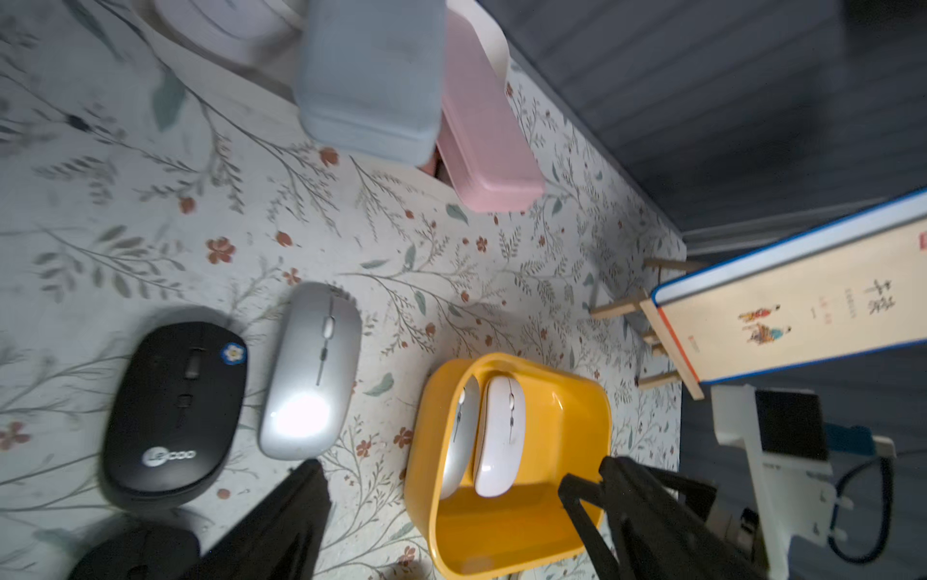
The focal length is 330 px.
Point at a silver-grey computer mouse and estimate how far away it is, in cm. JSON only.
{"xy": [307, 399], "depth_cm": 22.4}
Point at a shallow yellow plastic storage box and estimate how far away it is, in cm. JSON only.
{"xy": [490, 536], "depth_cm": 29.8}
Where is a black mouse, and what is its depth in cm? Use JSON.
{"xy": [175, 412], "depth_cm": 17.6}
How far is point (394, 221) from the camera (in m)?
0.29
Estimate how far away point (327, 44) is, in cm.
20.1
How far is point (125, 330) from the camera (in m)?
0.19
